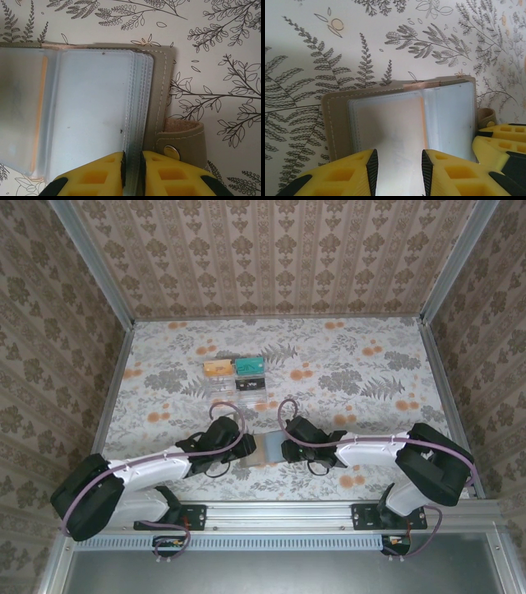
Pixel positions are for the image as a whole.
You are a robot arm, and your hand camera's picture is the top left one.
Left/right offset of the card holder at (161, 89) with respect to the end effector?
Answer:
right 1.6 centimeters
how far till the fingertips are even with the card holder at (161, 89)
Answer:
~1.6 centimeters
